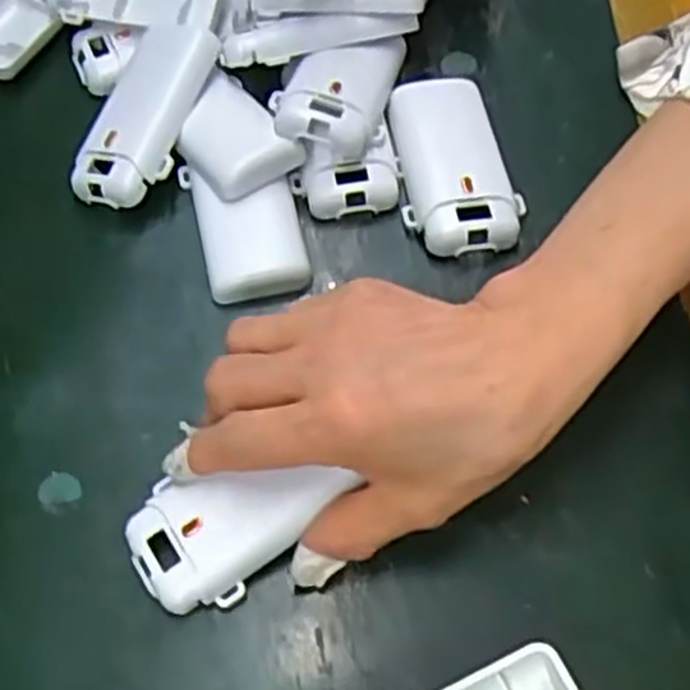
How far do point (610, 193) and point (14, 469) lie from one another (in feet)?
0.80

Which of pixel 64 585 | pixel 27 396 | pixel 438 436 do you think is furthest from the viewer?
pixel 27 396

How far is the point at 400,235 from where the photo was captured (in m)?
0.39

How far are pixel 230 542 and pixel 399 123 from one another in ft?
0.69

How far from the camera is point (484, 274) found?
38.4 centimetres

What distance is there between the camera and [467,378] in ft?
0.91

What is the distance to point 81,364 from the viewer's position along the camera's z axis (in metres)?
0.36

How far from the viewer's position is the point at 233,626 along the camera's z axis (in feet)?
1.02

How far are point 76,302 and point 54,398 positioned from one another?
48 millimetres

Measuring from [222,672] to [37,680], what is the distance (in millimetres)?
65

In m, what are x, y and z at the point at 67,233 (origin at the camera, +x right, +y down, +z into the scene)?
(-0.128, -0.052, 0.398)

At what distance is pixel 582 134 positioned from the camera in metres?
0.42

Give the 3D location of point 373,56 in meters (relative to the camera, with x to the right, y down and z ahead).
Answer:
(0.013, -0.136, 0.419)

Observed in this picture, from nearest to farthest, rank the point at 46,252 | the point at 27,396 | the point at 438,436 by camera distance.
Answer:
the point at 438,436
the point at 27,396
the point at 46,252

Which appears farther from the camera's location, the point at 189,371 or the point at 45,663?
the point at 189,371

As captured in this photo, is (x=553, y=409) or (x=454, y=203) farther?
(x=454, y=203)

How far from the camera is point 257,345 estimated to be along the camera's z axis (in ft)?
1.01

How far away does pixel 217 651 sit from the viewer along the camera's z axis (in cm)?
30.5

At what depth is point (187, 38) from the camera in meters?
0.41

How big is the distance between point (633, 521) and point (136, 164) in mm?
248

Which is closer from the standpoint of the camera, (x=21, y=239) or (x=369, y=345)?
(x=369, y=345)

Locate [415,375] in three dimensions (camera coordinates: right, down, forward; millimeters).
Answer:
(22, 9, 278)

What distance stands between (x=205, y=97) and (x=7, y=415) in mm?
169
